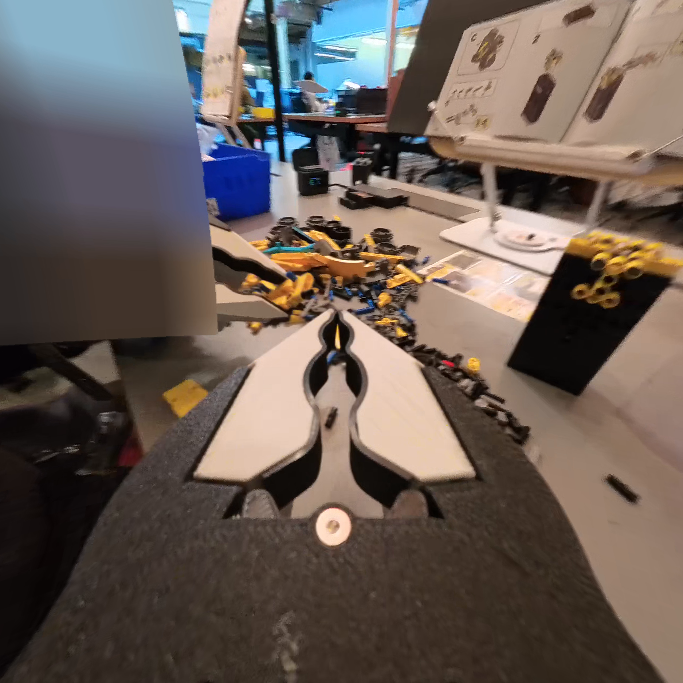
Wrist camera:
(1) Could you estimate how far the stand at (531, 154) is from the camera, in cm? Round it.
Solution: About 34cm from the camera.
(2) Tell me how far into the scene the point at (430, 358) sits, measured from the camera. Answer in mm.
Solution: 258mm, roughly.
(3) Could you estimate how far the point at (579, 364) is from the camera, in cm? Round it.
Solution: It's 22cm away.
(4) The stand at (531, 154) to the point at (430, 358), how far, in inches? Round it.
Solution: 11in or so.
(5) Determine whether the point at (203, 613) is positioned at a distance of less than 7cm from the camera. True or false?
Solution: true
